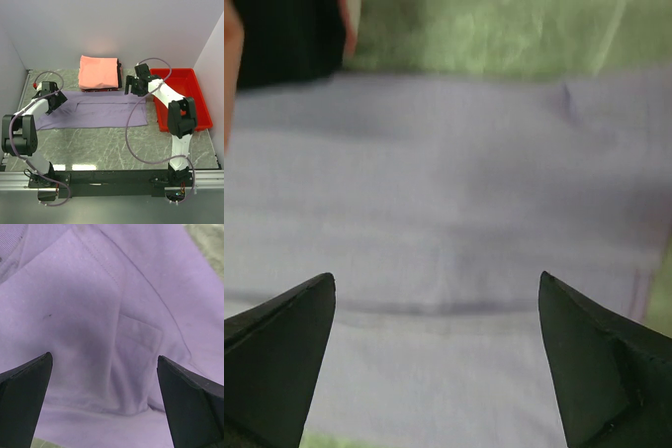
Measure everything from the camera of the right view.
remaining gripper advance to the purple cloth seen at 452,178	3.1 in.
